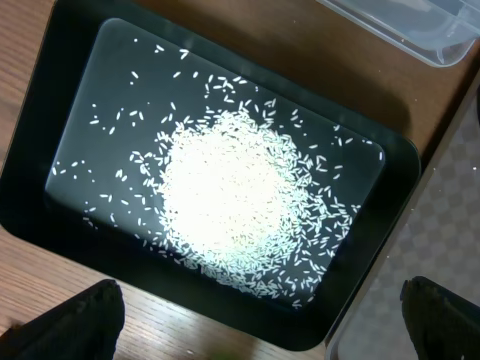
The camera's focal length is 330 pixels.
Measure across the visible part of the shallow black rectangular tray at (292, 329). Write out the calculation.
Real span ≈ 27.6 cm
Edge pixels: (25, 99), (379, 248)
Span in the image = √((379 - 25)² + (248 - 99)²) = 384 px
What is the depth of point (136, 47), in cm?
24.6
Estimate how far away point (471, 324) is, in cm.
6.7
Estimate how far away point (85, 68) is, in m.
0.249
